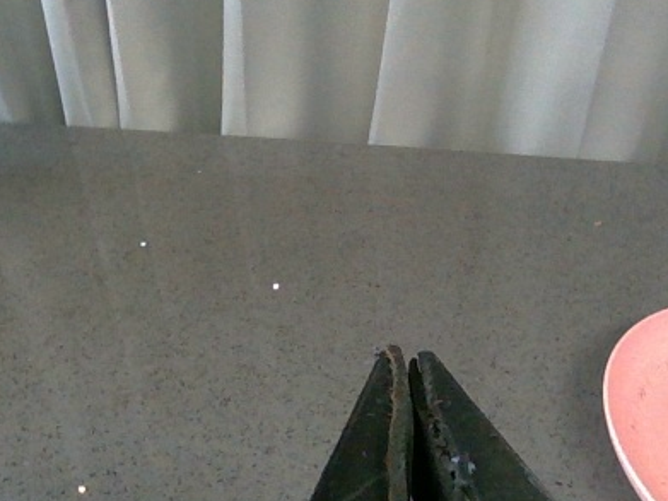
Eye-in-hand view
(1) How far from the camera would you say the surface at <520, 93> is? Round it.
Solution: The estimated depth of the surface at <520, 93> from the camera is 0.65 metres.
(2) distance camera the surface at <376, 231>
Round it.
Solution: The distance between the lens and the surface at <376, 231> is 0.57 metres.
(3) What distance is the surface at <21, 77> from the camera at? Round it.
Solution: The camera sees the surface at <21, 77> at a depth of 0.73 metres.
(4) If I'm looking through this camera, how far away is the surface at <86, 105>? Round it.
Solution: The camera depth at the surface at <86, 105> is 0.72 metres.
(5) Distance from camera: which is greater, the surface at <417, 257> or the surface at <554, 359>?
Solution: Between the surface at <417, 257> and the surface at <554, 359>, the object deeper in the scene is the surface at <417, 257>.
